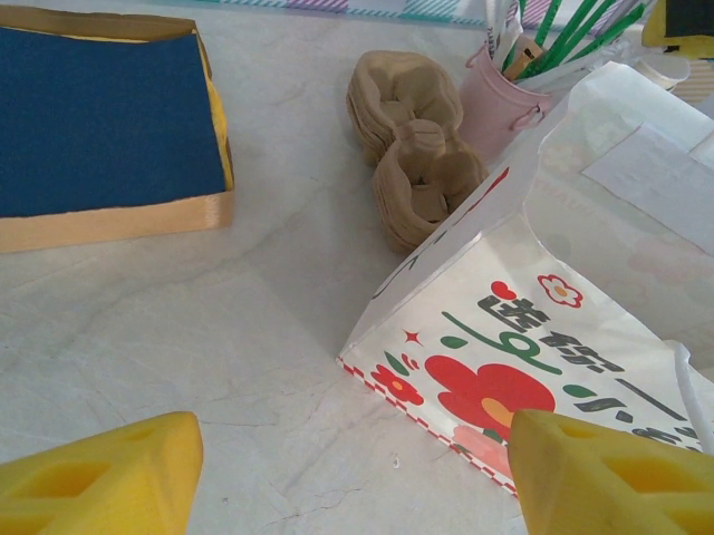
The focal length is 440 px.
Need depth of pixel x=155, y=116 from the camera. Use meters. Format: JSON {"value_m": 0.396}
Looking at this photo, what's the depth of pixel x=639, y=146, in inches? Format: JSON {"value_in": 8.8}
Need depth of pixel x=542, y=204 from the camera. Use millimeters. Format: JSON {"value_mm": 283}
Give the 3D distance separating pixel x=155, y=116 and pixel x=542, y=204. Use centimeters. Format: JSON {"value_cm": 33.7}
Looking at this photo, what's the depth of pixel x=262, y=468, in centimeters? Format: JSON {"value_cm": 33.1}
